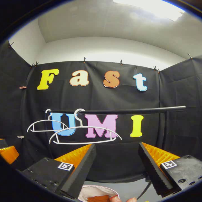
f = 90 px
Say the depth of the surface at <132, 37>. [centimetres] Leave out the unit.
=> 168.2
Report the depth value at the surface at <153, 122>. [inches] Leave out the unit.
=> 40.3
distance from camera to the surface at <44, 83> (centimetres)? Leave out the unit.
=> 97.4
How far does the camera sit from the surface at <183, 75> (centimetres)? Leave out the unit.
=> 78.3
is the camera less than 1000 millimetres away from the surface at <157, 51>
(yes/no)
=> no
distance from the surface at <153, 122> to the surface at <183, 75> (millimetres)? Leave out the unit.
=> 871
